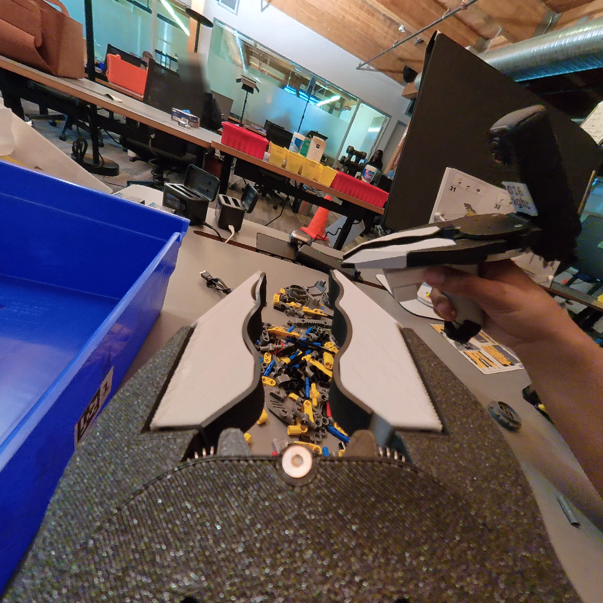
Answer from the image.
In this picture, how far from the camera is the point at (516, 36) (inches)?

133.6 in.

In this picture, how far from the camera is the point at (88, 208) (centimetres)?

Looks like 21.7 cm.

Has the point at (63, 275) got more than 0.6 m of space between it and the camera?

no

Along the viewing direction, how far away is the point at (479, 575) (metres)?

Close to 0.039 m.

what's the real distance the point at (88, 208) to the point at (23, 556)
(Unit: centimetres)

They're about 22.8 cm apart.

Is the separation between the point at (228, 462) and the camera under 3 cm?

no

